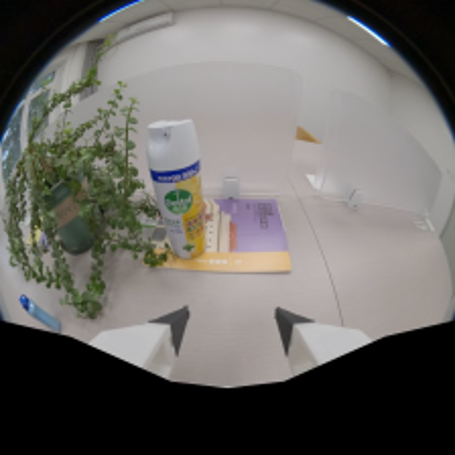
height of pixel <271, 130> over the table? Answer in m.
about 0.165 m
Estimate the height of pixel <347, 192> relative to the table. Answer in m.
about 0.035 m
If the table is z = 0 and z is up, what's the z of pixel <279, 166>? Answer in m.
about 0.084 m
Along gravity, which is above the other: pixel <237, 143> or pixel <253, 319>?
pixel <237, 143>
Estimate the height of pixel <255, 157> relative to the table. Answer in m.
about 0.101 m
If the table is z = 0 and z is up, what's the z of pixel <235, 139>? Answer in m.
about 0.140 m
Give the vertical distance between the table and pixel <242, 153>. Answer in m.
about 0.108 m
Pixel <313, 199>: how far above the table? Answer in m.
about 0.000 m
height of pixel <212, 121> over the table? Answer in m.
about 0.179 m
